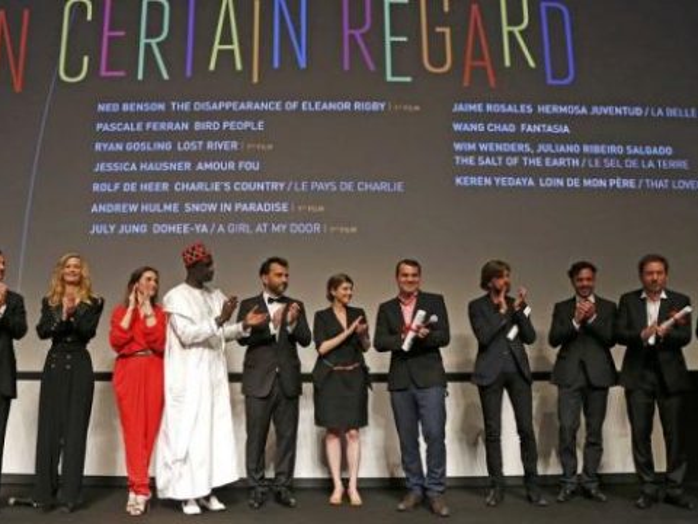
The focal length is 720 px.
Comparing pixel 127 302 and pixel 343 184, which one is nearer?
pixel 127 302

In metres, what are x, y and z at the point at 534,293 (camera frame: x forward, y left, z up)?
(4.93, -1.27, -0.21)

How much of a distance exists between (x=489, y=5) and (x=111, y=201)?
9.95 ft

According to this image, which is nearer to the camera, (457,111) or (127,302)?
(127,302)

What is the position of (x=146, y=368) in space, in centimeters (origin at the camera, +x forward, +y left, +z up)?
(414, 116, -61)

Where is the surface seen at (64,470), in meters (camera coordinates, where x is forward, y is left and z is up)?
(4.04, 1.58, -1.16)

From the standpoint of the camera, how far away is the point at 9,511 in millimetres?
4043

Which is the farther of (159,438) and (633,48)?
(633,48)

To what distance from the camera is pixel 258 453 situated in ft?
13.8

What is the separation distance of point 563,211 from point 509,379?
1406mm

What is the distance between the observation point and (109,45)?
17.0 ft

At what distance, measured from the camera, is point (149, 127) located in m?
5.08

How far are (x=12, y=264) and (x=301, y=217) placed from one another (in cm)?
200

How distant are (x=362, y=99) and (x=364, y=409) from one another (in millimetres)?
2184

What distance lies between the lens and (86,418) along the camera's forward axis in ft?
13.6

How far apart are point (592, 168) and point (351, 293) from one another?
201 centimetres

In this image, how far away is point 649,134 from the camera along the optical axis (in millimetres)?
5136

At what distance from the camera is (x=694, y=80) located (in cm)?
522

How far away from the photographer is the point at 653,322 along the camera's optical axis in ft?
13.8

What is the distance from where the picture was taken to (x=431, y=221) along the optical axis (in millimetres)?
4973

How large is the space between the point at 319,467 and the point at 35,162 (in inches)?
114
